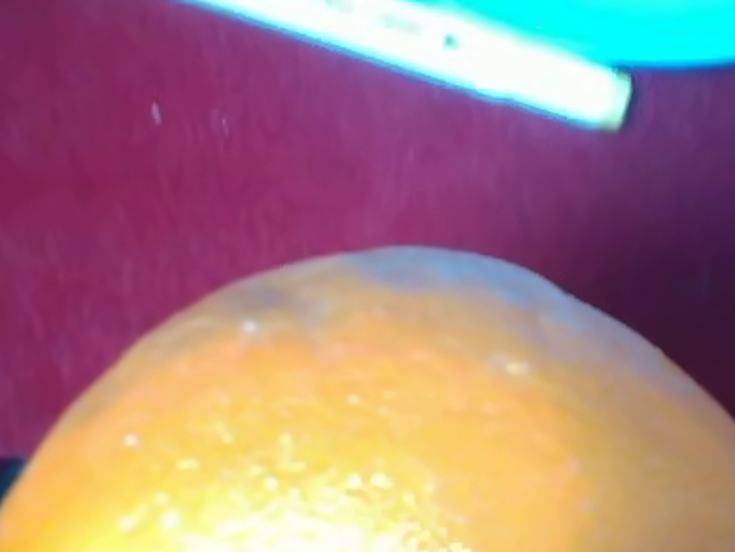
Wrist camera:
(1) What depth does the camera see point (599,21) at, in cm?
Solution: 27.0cm
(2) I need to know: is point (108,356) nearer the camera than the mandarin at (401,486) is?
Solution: no
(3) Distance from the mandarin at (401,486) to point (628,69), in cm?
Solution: 22.9cm
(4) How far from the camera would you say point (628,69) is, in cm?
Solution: 28.7cm
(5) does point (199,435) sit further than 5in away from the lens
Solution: no
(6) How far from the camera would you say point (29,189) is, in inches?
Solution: 11.1in
